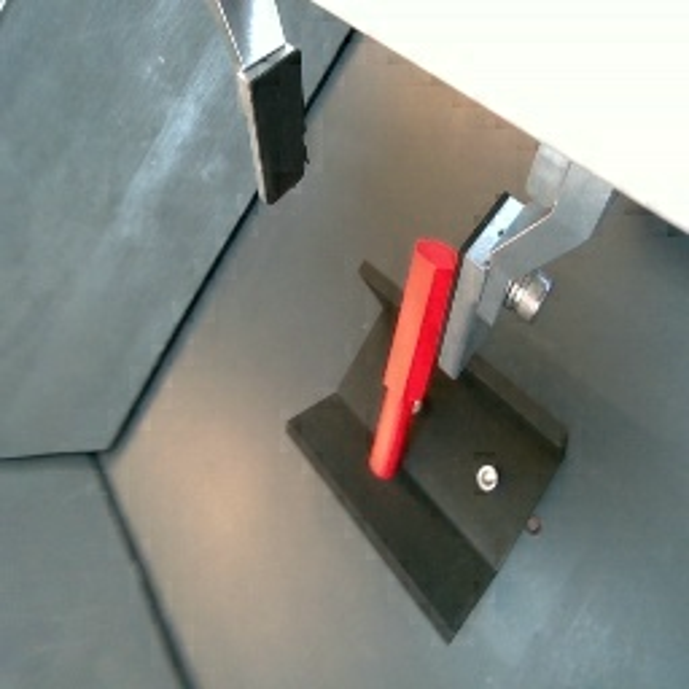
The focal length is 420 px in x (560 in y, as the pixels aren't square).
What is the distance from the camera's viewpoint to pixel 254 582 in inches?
10.65

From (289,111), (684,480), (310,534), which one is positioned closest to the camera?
(289,111)

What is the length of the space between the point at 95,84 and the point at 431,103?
0.26m

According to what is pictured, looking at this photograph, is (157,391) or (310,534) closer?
(310,534)

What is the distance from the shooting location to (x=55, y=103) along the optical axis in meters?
0.32

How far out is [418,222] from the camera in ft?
0.92

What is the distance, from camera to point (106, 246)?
333mm

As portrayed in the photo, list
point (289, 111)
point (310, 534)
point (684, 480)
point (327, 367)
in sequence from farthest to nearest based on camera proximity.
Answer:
point (327, 367), point (310, 534), point (684, 480), point (289, 111)

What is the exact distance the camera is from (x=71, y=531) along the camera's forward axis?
0.32 metres

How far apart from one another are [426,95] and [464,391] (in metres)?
0.17

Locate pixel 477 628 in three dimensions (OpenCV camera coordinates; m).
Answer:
(0.071, 0.108, 0.210)

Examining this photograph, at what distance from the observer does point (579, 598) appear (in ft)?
0.64

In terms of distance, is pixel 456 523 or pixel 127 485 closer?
pixel 456 523

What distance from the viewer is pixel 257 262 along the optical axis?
1.101 ft

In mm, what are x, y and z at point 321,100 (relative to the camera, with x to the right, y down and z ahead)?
(-13, -151, 346)

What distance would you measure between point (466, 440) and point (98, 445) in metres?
0.30

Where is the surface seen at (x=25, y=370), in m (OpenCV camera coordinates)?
(-0.250, 0.016, 0.334)

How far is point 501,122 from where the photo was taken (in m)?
0.27

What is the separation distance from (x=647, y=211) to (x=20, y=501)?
1.482ft

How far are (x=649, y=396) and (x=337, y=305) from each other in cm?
18.1

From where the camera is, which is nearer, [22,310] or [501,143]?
[501,143]

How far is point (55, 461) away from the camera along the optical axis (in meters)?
0.35

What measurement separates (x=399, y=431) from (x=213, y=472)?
155 mm
